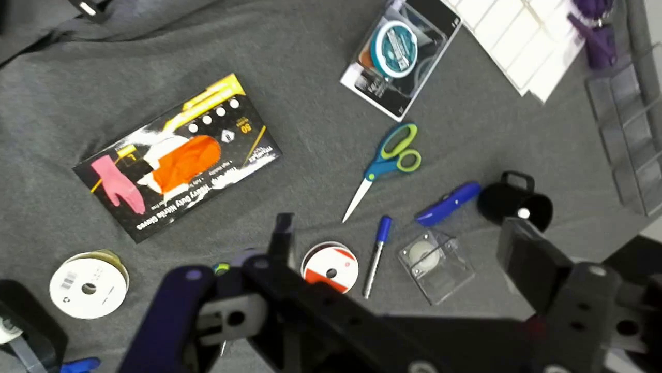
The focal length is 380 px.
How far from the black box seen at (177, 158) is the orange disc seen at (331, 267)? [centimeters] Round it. Best guess: 32 centimeters.
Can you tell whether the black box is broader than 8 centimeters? Yes.
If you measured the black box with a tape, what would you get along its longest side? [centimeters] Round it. 24 centimeters or so.
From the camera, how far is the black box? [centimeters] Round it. Roughly 51 centimeters.
